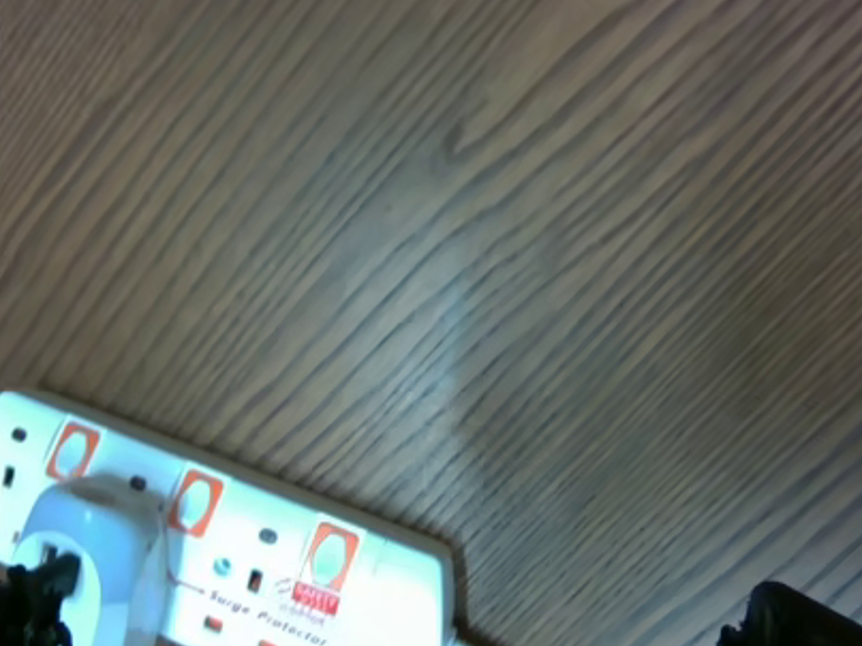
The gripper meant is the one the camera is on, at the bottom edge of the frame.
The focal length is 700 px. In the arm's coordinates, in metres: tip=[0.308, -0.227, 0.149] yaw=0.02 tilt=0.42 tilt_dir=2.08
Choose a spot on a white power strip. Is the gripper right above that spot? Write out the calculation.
White power strip: at (313, 587)
Where the gripper would land: (501, 434)
Error right in the picture ≈ -0.062 m
Error up in the picture ≈ -0.052 m
Picture right, in the arm's axes = (cos(yaw), sin(yaw)) = (cos(0.02), sin(0.02)) = (1.000, 0.020)
Picture up, in the arm's axes = (-sin(yaw), cos(yaw)) = (-0.020, 1.000)
Move = error right × picture right + error up × picture up = -0.062 × (1.000, 0.020) + (-0.052) × (-0.020, 1.000) = (-0.061, -0.053) m
Target = tip + move = (0.308, -0.227) + (-0.061, -0.053) = (0.247, -0.280) m
Length of the move = √((-0.061)² + (-0.053)²) = 0.081 m
Lined up (within 0.02 m)? 0.081 ≥ 0.02, so no
